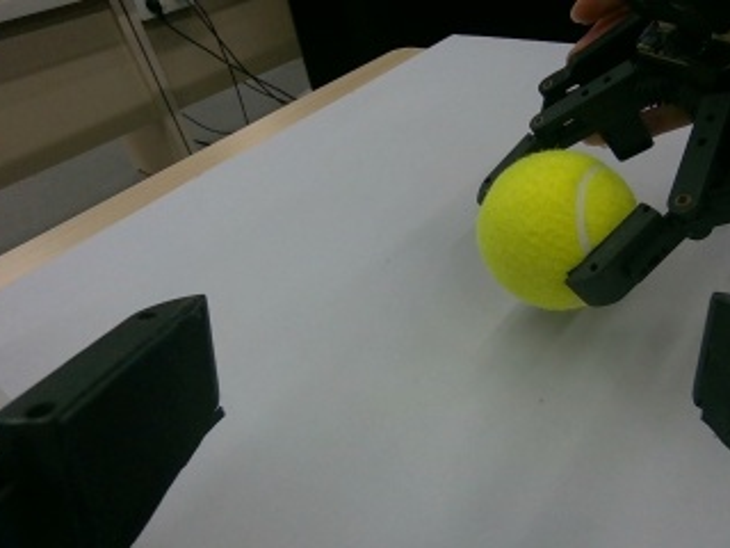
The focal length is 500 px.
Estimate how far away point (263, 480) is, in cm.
21.1
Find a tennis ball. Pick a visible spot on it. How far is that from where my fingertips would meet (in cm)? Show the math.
Where the fingertips would meet: pixel (457, 307), depth ≈ 11.4 cm
Tennis ball: pixel (557, 202), depth ≈ 19.1 cm
Ahead = object depth - fingertip depth = 19.1 - 11.4 = 7.7 cm
Right of the fingertips ≈ 4.5 cm
Down from the fingertips ≈ -3.5 cm
Straight-line distance = sqrt(ahead^2 + right^2 + down^2) = sqrt(7.7^2 + 4.5^2 + (-3.5)^2) = 9.6 cm
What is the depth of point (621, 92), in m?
0.22
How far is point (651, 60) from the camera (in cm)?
19.9
